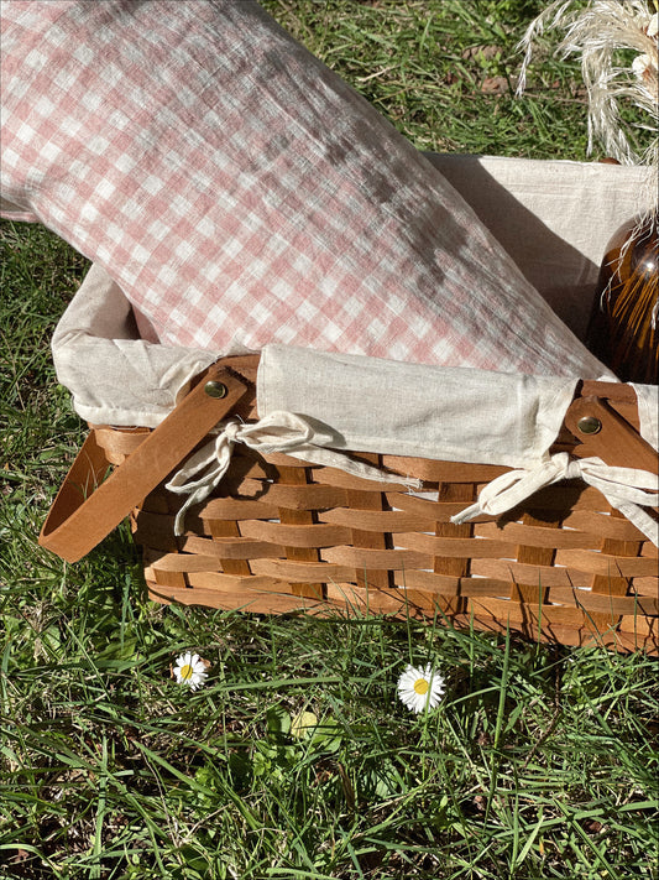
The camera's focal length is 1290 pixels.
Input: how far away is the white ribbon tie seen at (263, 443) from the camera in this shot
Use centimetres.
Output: 62.2 cm.
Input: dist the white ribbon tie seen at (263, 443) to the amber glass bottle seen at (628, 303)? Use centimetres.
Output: 23.2 cm.
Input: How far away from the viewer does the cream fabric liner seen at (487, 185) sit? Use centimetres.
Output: 78.5 cm.
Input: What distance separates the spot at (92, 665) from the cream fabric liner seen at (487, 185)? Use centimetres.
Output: 36.9 cm.
